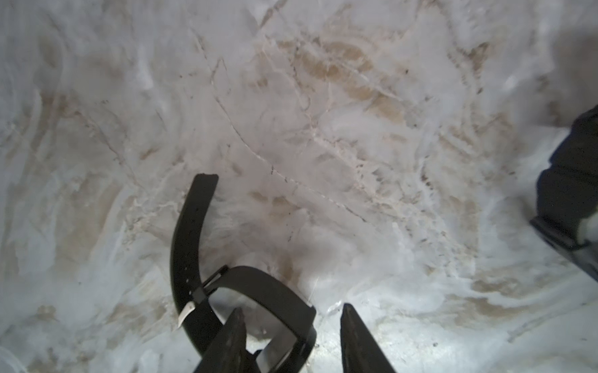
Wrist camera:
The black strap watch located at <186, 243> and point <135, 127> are 68 mm apart.
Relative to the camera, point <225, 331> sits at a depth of 75 mm.
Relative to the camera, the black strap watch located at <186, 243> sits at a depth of 114 mm.
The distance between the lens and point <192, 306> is 104 mm.
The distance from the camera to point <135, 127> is 123 mm.
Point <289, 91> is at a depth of 121 mm.
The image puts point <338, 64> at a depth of 120 mm.
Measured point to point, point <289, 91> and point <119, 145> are 100 mm apart.
